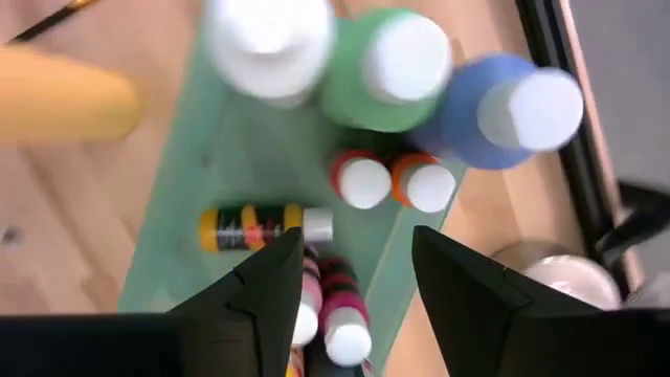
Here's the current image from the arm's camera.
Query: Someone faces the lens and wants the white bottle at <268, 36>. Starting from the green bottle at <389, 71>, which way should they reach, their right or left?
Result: right
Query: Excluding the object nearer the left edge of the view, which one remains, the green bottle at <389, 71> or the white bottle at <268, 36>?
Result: the green bottle
